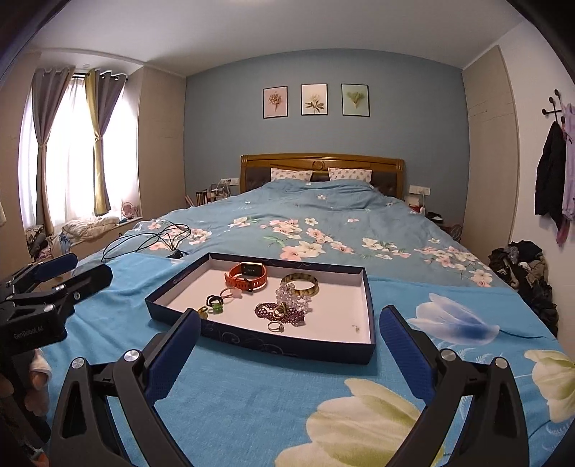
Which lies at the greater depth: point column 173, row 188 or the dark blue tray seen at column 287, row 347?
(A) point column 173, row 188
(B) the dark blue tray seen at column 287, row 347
(A)
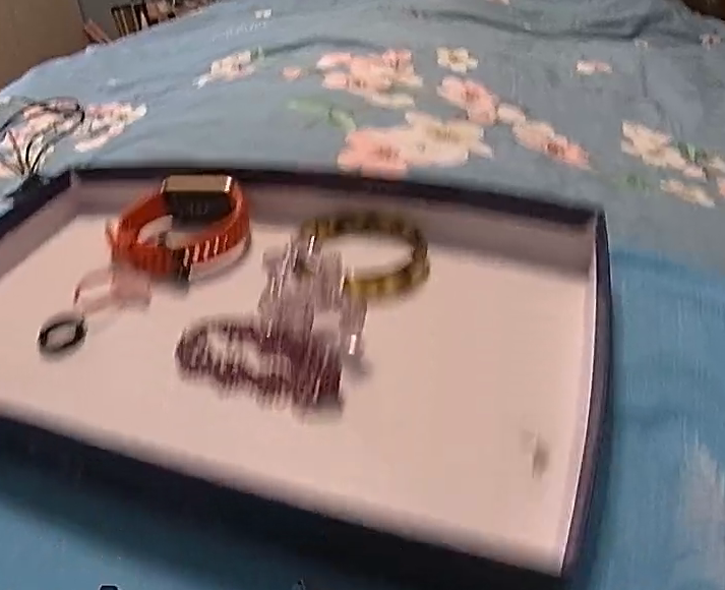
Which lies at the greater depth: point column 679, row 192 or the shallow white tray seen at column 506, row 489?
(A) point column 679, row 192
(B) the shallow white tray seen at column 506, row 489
(A)
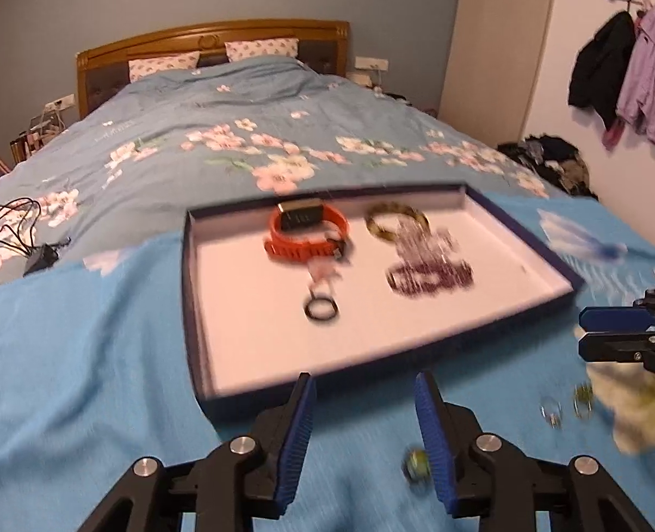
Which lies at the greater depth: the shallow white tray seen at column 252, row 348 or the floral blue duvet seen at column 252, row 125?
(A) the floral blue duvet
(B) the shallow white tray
(A)
